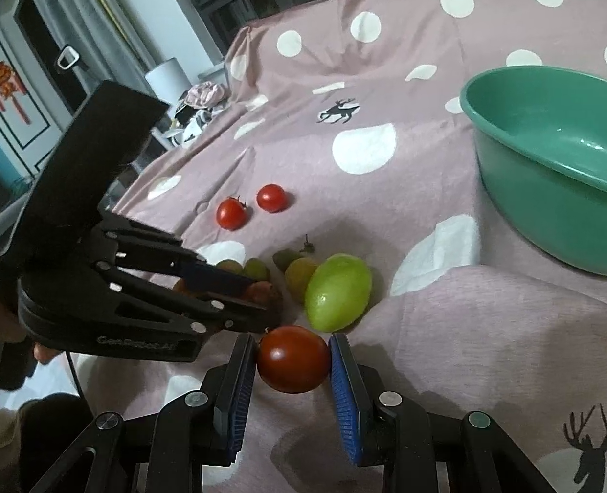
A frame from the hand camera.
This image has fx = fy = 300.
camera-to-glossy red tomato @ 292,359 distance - 103 mm
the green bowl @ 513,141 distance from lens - 115 mm
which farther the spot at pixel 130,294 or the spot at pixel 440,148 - the spot at pixel 440,148
